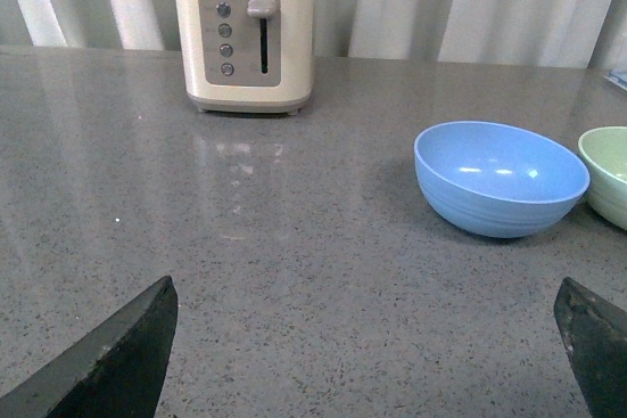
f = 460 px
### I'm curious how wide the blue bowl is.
approx. 0.12 m

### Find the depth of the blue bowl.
approx. 0.41 m

